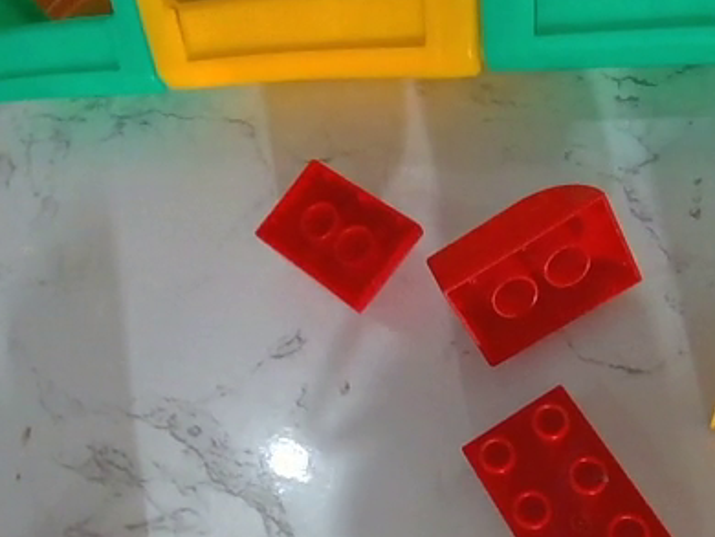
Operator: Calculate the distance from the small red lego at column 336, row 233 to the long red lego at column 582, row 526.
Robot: 11.2 cm.
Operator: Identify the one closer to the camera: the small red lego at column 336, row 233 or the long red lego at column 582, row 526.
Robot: The long red lego.
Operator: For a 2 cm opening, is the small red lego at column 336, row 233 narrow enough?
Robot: No.
